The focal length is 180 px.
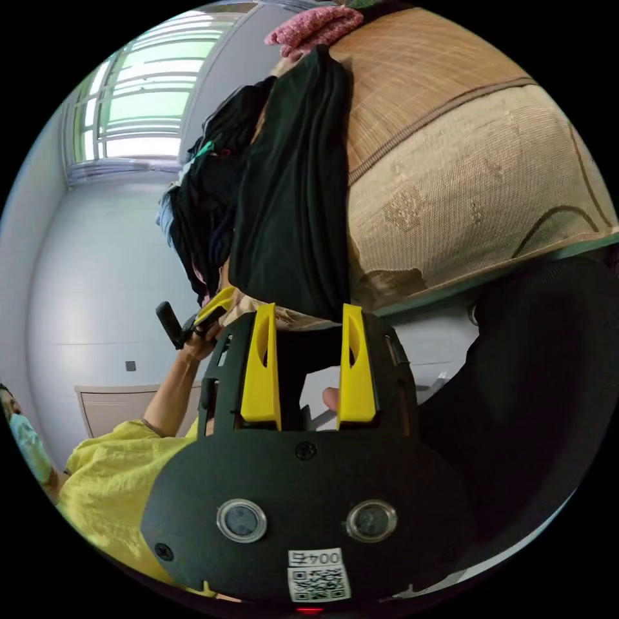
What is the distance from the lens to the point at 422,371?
1.847ft

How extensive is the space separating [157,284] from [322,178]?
2.12 meters

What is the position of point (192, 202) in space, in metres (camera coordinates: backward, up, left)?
(-0.516, 0.424, 0.446)

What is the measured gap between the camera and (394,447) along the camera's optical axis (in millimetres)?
43

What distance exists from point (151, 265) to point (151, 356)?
0.97 m

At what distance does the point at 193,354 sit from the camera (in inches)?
14.55

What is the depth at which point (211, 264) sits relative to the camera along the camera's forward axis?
712mm

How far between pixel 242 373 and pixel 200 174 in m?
0.77

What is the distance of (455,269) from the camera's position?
149mm

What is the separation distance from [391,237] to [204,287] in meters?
1.04

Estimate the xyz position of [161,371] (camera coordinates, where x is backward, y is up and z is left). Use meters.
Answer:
(-1.388, -0.576, 1.502)

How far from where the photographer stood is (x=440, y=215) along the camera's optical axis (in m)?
0.11

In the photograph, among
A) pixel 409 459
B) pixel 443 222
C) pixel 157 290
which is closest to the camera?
pixel 409 459

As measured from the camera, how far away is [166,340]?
1.47 metres

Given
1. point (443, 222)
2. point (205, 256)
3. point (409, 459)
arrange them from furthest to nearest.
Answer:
point (205, 256) > point (443, 222) > point (409, 459)

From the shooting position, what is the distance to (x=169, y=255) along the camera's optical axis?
1598 mm

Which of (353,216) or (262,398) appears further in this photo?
(353,216)

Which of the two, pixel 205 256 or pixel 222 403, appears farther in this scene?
pixel 205 256

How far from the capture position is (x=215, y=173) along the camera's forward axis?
1.556ft

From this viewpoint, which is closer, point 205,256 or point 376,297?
point 376,297

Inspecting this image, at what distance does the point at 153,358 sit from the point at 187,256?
1.40 metres

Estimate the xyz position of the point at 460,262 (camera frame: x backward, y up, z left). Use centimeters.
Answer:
(-13.8, 5.1, -15.2)

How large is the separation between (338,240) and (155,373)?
2.08 metres
